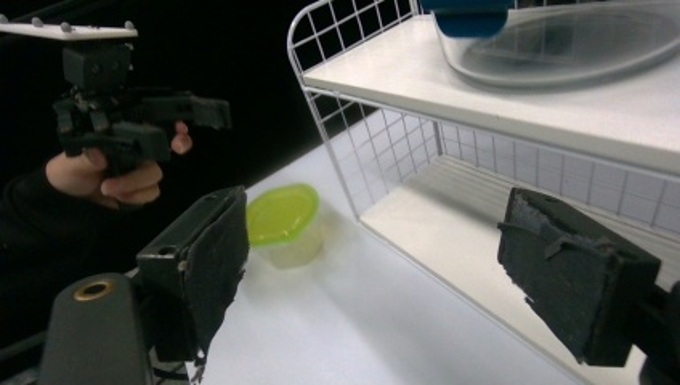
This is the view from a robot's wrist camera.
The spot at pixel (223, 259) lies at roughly 8.0 cm from the camera.
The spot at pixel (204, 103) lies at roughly 31.2 cm from the camera.
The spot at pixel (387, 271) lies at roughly 36.9 cm from the camera.
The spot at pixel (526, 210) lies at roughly 8.5 cm from the camera.
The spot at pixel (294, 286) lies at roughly 39.4 cm from the camera.
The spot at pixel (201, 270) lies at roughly 7.0 cm from the camera.
